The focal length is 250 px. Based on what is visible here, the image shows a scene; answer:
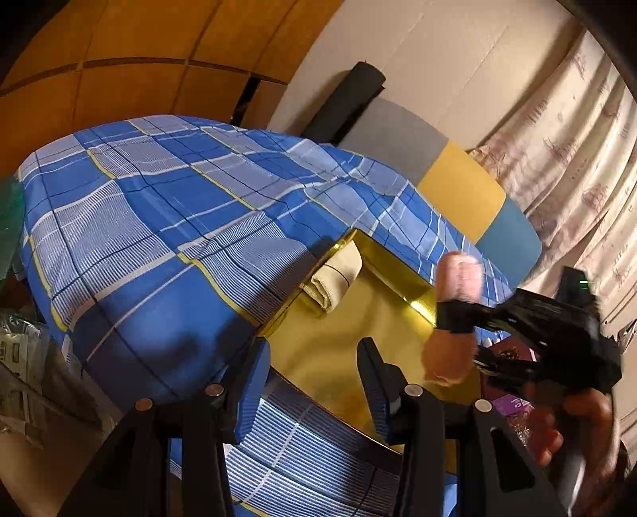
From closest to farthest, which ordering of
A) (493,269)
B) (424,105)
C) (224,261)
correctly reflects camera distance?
(224,261) < (493,269) < (424,105)

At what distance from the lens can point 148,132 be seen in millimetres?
388

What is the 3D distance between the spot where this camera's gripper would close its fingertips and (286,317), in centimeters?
13.0

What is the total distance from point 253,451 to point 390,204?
0.658 meters

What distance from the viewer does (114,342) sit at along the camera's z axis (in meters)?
0.148

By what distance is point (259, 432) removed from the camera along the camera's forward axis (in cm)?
16.5

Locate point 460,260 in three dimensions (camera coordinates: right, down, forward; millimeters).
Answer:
(131, -15, 189)

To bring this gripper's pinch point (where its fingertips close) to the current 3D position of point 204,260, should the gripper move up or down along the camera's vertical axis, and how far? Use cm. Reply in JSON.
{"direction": "up", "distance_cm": 5.3}

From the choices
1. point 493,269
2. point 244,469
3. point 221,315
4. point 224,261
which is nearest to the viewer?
point 244,469

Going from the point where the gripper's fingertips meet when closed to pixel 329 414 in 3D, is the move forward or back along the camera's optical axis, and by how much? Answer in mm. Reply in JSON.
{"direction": "forward", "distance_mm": 20}

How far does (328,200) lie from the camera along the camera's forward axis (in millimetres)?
502

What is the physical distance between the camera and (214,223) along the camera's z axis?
30.1 centimetres

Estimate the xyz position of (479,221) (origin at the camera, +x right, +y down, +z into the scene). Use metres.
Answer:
(0.750, -0.251, 0.892)

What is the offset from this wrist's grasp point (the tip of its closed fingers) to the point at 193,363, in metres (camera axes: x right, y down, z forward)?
(-0.098, 0.036, 0.046)

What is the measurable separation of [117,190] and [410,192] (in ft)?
2.534

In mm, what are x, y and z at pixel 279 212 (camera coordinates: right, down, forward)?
(-53, -103, 376)

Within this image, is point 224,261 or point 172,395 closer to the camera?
point 172,395

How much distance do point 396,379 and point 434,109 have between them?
1359 millimetres

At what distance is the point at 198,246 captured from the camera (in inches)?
10.32

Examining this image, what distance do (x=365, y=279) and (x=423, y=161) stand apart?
813 millimetres

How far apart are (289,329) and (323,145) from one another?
0.771 metres

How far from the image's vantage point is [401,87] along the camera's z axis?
2.993ft

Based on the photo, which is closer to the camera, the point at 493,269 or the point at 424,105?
the point at 493,269

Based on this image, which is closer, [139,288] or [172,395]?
[172,395]

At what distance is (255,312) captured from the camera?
0.245m

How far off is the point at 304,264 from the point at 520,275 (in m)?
1.224

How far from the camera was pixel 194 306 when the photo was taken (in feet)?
0.688
